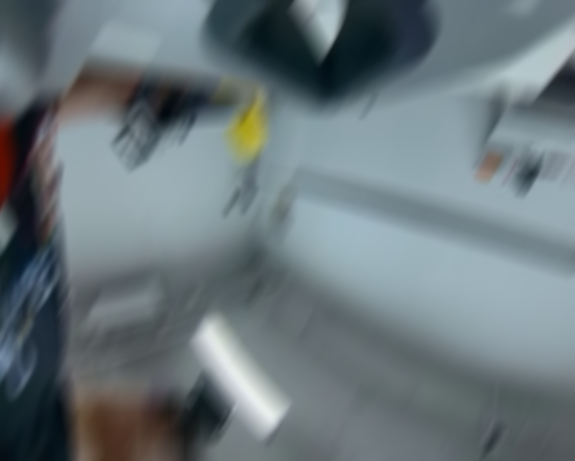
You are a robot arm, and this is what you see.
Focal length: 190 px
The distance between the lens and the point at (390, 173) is 1.70 metres.
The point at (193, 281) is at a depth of 3.12 metres.
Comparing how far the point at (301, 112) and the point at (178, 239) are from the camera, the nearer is the point at (301, 112).
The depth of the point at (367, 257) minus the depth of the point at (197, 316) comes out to -0.71 metres.
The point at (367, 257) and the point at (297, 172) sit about 1.55 metres from each other.
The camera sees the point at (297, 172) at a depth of 2.71 metres.
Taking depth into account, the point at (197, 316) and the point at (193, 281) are 0.61 metres apart.
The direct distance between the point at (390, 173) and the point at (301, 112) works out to 1.64 metres.
